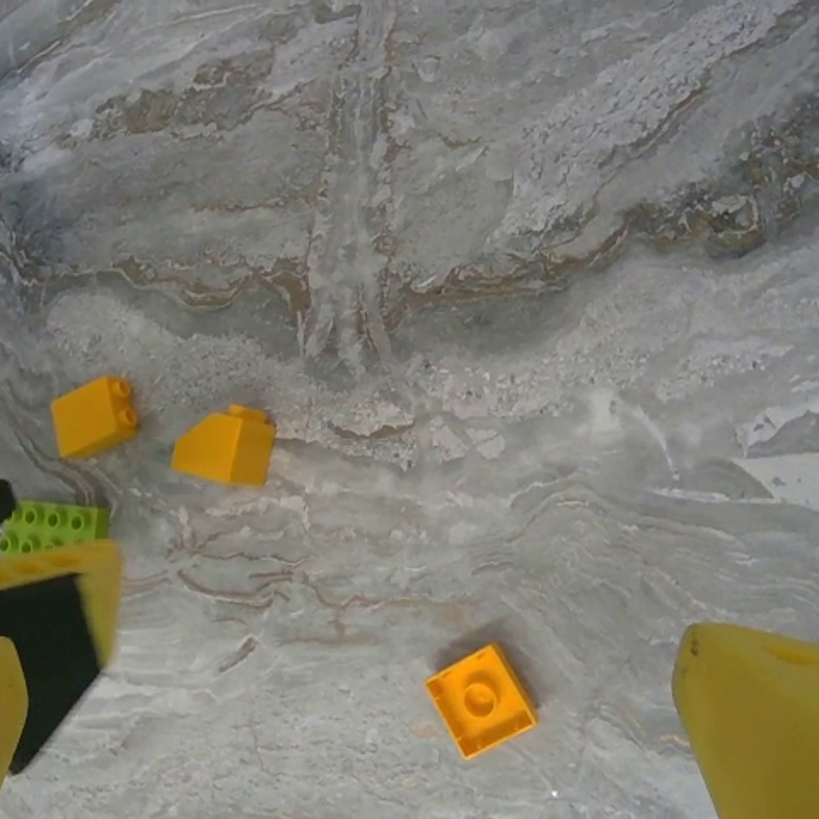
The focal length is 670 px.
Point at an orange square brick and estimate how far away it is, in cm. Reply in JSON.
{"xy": [94, 417], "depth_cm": 33.7}
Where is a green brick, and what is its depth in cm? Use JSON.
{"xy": [38, 528], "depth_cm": 34.8}
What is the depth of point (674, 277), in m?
0.255
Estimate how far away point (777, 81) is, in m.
0.251
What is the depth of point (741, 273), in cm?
24.7
